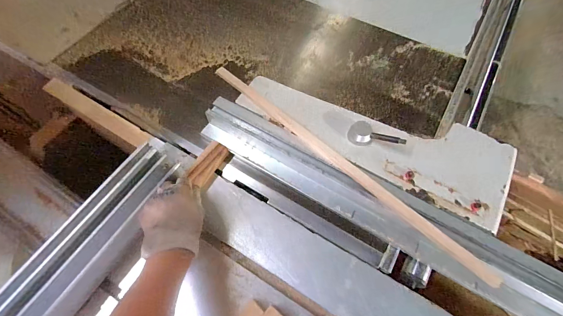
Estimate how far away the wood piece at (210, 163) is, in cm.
57.8
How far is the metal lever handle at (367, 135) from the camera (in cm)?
56.1
